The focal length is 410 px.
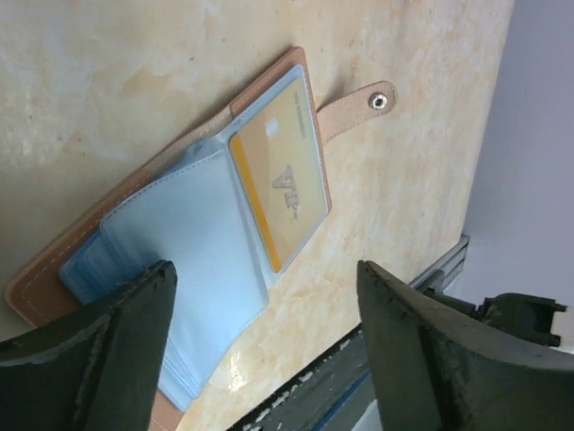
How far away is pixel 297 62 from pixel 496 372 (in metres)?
0.16

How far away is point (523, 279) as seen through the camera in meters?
0.76

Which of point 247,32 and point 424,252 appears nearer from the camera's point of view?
point 247,32

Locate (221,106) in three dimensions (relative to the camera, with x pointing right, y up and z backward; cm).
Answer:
(-2.7, 4.5, -16.5)

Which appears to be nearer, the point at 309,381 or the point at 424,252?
the point at 309,381

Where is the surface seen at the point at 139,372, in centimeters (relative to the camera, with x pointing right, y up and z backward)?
(-4.0, -4.3, -10.8)

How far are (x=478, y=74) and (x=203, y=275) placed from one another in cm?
52.2

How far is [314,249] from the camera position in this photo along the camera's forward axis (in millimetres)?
265

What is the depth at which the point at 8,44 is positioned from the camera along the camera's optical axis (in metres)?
0.10

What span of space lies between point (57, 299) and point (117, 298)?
31 mm

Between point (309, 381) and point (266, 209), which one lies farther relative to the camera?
point (309, 381)

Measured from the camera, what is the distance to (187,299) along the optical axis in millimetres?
158

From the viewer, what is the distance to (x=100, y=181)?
0.416 feet

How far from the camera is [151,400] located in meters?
0.12

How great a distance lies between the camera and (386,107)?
9.70 inches

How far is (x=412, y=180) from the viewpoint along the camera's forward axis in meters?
0.41

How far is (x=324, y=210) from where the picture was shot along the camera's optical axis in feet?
0.81

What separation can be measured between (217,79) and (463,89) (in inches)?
16.48

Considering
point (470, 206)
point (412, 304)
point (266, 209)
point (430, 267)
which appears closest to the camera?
point (412, 304)

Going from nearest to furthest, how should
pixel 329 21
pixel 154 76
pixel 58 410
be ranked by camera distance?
pixel 58 410 → pixel 154 76 → pixel 329 21

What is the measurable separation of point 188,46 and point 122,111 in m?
0.04

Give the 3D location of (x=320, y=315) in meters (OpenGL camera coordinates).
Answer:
(0.024, -0.073, -0.297)

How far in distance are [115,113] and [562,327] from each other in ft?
1.58
